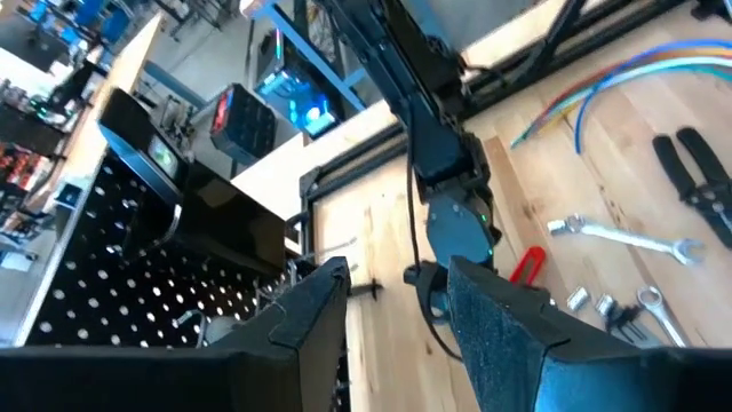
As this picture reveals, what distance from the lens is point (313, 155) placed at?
896mm

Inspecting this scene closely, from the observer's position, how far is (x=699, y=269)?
39.3cm

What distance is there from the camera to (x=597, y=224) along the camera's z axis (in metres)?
0.47

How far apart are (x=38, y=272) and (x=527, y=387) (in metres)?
6.03

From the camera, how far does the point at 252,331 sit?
0.06m

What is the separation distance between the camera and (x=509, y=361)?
70mm

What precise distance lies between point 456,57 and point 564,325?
1.902 feet

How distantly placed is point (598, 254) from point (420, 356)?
272 mm

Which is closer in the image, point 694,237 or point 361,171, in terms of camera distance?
point 694,237

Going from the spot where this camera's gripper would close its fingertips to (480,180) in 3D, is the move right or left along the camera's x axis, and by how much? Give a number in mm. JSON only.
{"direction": "right", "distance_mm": 111}

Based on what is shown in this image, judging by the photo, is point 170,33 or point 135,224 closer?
point 135,224

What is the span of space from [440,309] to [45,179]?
342.2 cm

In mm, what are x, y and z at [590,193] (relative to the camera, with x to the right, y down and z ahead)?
(297, -20, 491)

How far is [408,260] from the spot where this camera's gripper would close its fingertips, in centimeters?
51.1

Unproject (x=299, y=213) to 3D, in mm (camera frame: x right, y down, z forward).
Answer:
(-146, 9, 785)

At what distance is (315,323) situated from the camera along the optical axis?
66mm

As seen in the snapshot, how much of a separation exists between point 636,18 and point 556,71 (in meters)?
0.12

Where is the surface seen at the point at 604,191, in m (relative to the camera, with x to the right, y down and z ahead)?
(0.310, -0.023, 0.482)

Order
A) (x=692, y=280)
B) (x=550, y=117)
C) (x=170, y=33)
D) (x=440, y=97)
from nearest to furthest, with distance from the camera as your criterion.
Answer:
1. (x=692, y=280)
2. (x=550, y=117)
3. (x=440, y=97)
4. (x=170, y=33)

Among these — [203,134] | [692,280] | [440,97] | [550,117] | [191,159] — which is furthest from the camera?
[203,134]

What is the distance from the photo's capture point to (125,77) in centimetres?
291.0

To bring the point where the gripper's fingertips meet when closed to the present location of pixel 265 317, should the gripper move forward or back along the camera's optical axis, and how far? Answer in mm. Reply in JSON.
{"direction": "back", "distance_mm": 42}

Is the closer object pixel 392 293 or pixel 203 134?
pixel 392 293

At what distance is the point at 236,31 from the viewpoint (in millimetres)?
4221

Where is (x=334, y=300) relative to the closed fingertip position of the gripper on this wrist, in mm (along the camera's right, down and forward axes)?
(-17, 1, -29)

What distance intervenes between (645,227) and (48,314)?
0.60 m

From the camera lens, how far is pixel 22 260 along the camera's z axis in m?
4.63
